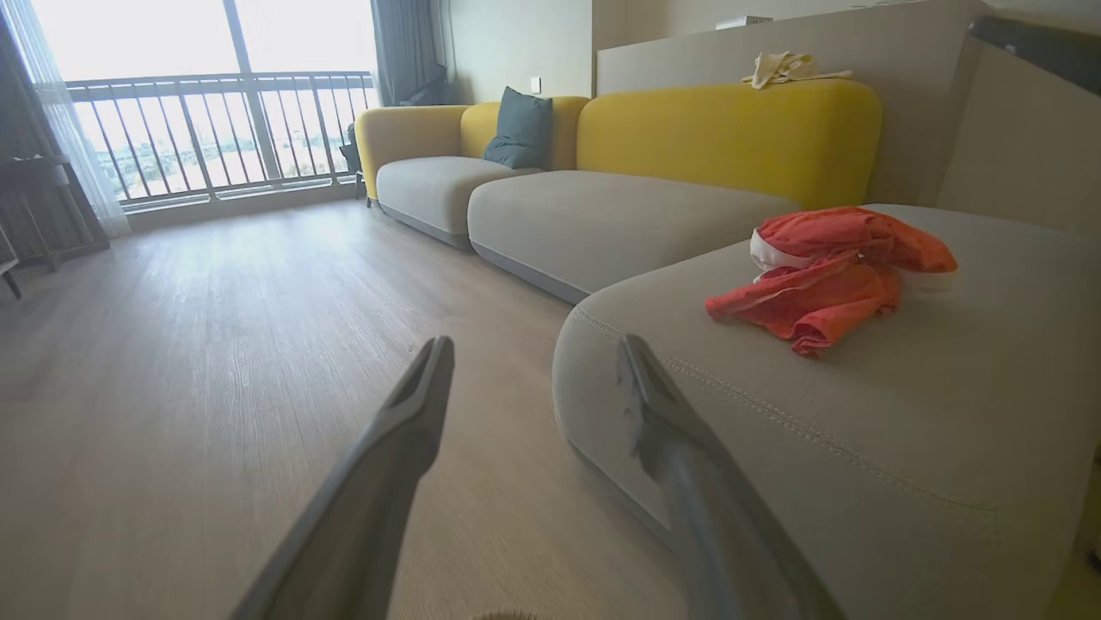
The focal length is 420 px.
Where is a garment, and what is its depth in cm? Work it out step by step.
Pixel: (843, 255)
Edge pixels: (736, 317), (911, 226)
Size in the image = √((911 − 736)² + (317 − 226)²) = 197 px
Real size ≈ 21.4 cm
Depth = focal length × real size / size in the image = 420 × 21.4 / 197 = 45.6 cm
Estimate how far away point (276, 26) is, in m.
3.024
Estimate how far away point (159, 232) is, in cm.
266.7
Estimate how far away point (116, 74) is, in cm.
256.6
